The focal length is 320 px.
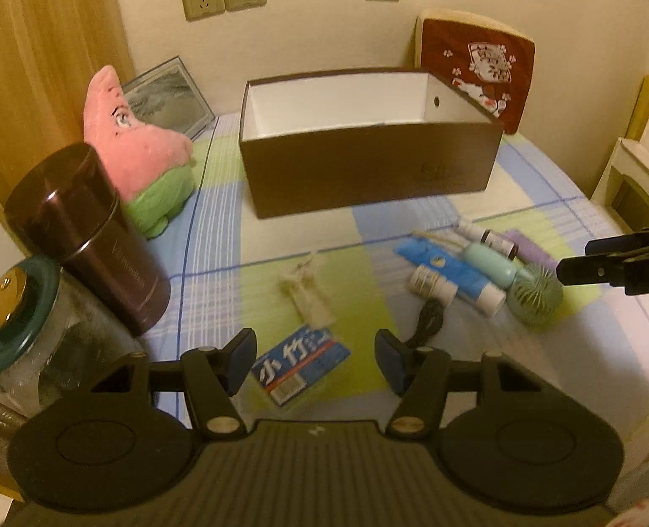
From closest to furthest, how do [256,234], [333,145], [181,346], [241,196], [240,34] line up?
1. [181,346]
2. [333,145]
3. [256,234]
4. [241,196]
5. [240,34]

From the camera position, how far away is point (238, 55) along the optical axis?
1.806ft

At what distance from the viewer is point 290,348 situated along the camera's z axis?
0.843ft

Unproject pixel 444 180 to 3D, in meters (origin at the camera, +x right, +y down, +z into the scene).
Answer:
(0.166, -0.113, 0.403)

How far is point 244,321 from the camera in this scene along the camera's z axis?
31.5 centimetres

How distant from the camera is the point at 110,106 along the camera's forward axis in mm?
311

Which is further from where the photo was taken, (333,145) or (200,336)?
(333,145)

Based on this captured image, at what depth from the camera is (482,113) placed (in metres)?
0.382

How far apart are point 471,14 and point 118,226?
760mm

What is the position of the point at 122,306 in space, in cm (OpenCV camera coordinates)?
(-19.8, 4.3, 26.4)

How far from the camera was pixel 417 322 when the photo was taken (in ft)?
1.000

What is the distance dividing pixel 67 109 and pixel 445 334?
0.529 meters

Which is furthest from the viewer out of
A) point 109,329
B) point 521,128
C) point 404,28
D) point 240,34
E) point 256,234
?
point 521,128

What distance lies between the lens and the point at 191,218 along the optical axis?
0.415 metres

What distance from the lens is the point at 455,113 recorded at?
459 mm

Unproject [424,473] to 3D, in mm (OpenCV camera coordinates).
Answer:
(18, 38, 46)

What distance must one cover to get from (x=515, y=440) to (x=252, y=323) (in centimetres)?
28.8

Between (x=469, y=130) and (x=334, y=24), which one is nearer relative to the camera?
(x=469, y=130)

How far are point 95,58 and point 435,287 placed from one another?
597mm

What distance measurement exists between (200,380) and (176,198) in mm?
370

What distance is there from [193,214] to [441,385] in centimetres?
42.1

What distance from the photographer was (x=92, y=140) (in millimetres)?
303
